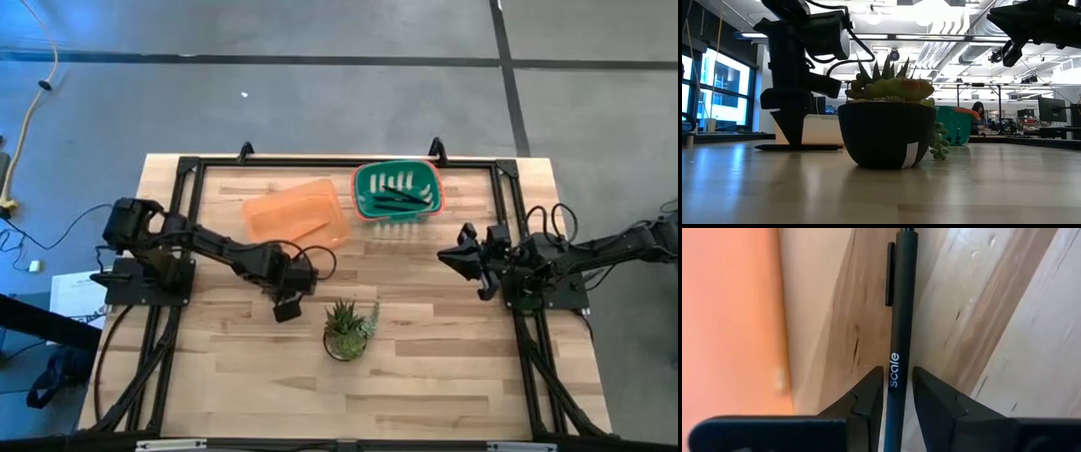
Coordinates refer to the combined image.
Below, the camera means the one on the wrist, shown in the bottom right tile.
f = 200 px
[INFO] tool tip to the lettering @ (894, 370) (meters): 0.014
